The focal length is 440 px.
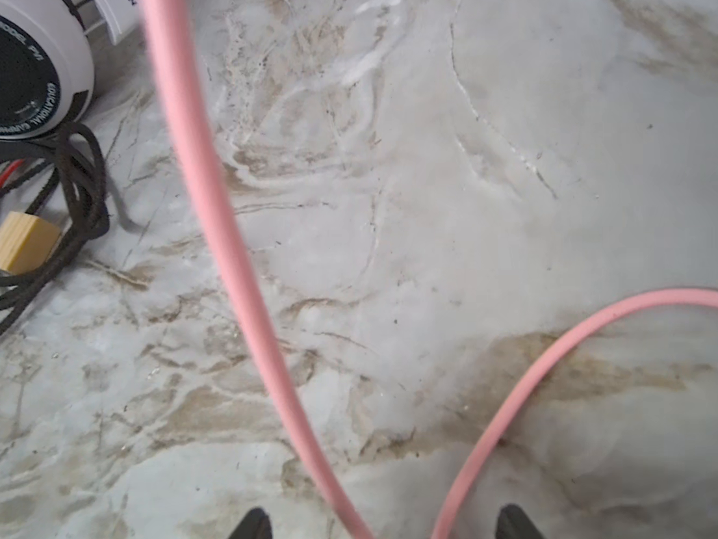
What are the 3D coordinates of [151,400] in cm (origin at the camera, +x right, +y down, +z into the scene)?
(-8.2, 4.9, 17.9)

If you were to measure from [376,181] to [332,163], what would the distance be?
2.5cm

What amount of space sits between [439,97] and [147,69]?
0.673ft

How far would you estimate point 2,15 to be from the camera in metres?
0.235

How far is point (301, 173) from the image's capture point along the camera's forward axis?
198 millimetres

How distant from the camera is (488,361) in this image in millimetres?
132

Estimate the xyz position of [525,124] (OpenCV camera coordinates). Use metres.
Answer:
(0.063, -0.051, 0.162)

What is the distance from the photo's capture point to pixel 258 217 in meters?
0.197

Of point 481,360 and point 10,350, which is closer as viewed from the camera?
point 481,360

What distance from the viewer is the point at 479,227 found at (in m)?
0.152

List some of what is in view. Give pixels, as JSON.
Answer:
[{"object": "pink cable", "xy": [203, 164]}]

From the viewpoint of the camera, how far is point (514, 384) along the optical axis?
0.126 meters

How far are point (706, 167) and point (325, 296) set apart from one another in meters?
0.131

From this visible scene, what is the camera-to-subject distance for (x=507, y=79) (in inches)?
6.83

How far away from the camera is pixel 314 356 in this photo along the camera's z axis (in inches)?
6.19

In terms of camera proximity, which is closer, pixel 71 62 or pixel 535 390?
pixel 535 390

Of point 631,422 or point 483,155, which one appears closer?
point 631,422

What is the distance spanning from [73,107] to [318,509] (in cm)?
27.1
